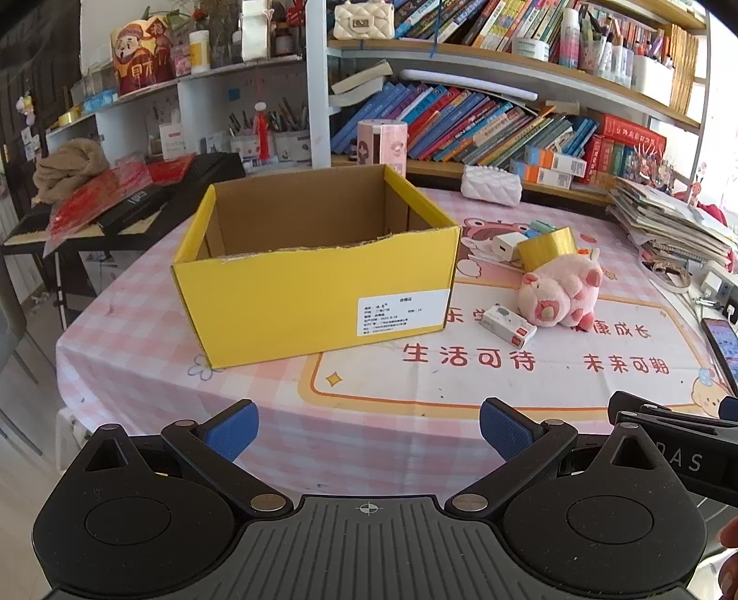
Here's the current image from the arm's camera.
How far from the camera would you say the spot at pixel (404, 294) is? Maybe 30.5 centimeters.
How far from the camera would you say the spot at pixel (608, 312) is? Maybe 38.0 centimeters.
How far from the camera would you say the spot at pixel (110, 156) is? Maybe 81.8 centimeters.
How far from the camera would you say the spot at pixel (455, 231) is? Maybe 27.7 centimeters.
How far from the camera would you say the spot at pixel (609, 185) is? Maybe 71.1 centimeters.
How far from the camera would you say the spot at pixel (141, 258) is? Maybe 47.5 centimeters.
